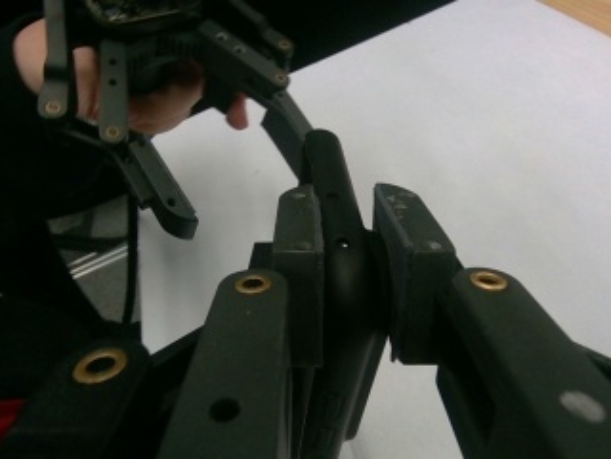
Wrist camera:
**Question:** need distance the surface at [266, 136] to the surface at [457, 197]
Roughly is fine. Don't use digits.
**Answer:** twenty-two centimetres

**Question:** dist the surface at [100, 73] to the surface at [359, 293]? Roughly is fine. Don't use digits.
**Answer:** fifteen centimetres

**Question:** How much greater is the camera distance to the surface at [547, 119] than to the surface at [359, 293]? Roughly is fine. Don't use digits.
**Answer:** twenty-seven centimetres

**Question:** How far does the camera sit from the surface at [543, 404]? Roughly is fine. Don't use digits.
**Answer:** five centimetres

